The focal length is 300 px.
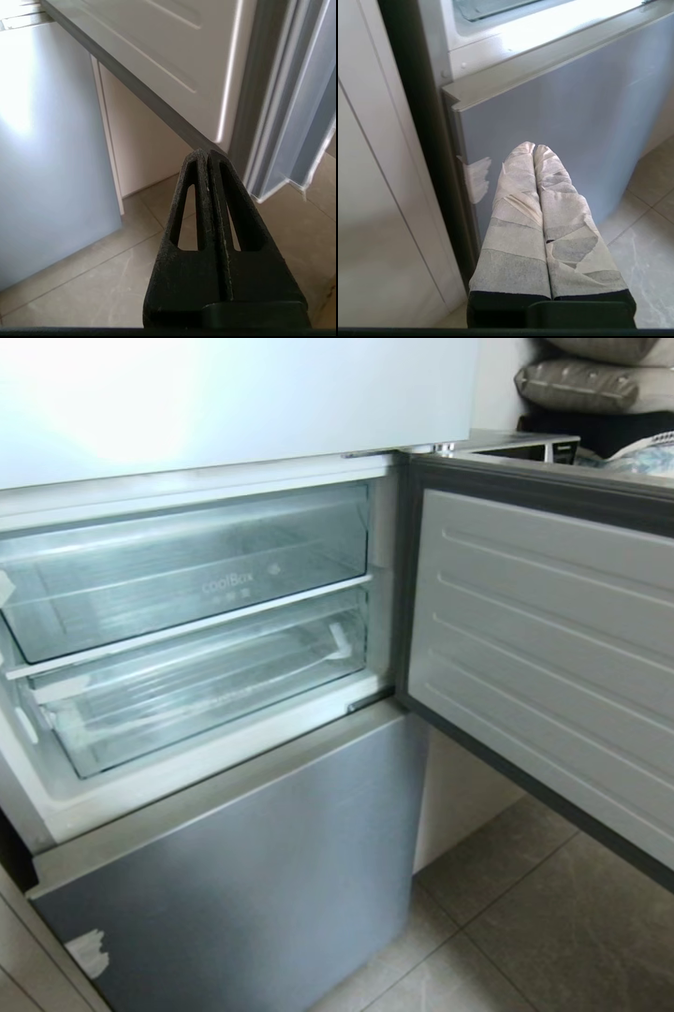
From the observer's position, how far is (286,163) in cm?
25.5

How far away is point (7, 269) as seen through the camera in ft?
3.030

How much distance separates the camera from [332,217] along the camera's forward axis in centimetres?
113.5

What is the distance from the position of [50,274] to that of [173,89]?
0.936 metres

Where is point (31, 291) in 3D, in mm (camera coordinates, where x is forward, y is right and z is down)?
(980, -437, 397)

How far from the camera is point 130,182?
1100 mm

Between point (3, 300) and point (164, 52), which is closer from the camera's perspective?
point (164, 52)

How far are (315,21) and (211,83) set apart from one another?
0.295 feet

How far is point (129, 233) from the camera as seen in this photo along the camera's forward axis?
3.675 ft

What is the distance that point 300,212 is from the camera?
1160mm

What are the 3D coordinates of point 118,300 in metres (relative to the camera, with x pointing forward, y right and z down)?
(0.953, -0.154, 0.416)

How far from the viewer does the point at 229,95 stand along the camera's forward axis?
0.753 ft

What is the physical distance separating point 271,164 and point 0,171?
26.52 inches

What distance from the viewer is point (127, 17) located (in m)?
0.308

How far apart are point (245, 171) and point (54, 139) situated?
608 mm

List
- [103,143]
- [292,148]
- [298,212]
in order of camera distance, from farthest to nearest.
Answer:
[298,212], [103,143], [292,148]

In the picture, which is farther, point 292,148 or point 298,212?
point 298,212

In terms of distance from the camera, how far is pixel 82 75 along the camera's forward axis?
69.1 cm

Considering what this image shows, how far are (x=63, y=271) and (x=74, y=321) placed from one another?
0.175 m

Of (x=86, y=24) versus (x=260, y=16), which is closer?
(x=260, y=16)

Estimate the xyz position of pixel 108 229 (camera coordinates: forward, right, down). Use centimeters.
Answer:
(107.3, -20.9, 21.4)

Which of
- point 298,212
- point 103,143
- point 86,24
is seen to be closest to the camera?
point 86,24

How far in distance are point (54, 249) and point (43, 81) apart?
0.559 m
